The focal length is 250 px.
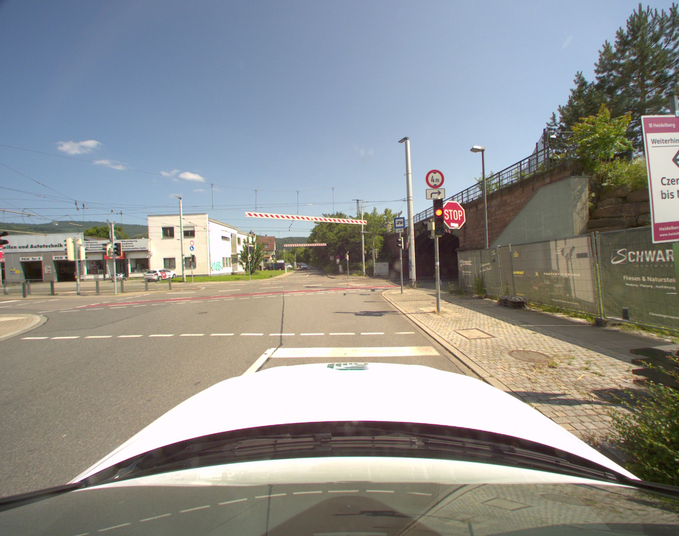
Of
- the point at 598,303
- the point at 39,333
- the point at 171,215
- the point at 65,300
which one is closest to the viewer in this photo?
the point at 598,303

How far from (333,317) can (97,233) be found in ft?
269

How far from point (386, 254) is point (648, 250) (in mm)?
33633

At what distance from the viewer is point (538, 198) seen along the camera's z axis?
12.1 meters

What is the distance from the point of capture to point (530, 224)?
12.7 metres

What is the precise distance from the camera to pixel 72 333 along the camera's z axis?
6.24 m

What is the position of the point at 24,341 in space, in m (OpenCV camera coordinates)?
(-6.93, 1.62, 5.50)

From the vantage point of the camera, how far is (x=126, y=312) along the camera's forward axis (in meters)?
9.30

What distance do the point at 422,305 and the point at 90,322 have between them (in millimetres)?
10696

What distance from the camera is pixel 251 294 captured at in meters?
14.5

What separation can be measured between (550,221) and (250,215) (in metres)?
14.5

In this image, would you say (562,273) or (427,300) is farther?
(427,300)

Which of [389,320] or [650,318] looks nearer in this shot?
[650,318]

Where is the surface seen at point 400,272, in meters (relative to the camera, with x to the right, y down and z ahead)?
(7.54, 0.82, 33.93)

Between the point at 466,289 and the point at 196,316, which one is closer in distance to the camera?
the point at 196,316

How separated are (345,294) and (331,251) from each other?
27296 millimetres

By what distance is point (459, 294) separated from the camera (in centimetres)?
1165

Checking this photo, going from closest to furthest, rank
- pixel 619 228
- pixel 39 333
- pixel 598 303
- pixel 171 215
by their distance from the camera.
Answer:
pixel 598 303 → pixel 39 333 → pixel 619 228 → pixel 171 215

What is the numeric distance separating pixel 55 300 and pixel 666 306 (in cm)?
2351

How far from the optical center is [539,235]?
12.2 metres

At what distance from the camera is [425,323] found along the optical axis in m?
6.59

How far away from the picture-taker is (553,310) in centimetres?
707

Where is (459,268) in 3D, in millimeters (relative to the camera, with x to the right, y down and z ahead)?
(5638, 103, 12428)
